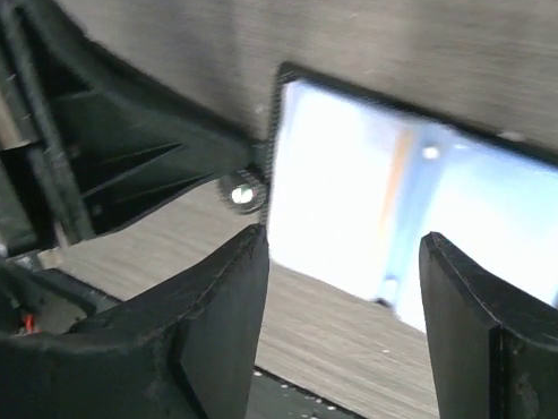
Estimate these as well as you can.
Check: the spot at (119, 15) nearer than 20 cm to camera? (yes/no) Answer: no
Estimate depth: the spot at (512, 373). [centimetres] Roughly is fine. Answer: 6 cm
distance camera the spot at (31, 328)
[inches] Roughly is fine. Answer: 18 in
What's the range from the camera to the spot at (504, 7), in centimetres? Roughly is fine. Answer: 16 cm
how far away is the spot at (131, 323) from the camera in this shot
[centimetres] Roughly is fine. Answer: 8 cm
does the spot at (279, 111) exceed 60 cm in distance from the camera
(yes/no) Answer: no
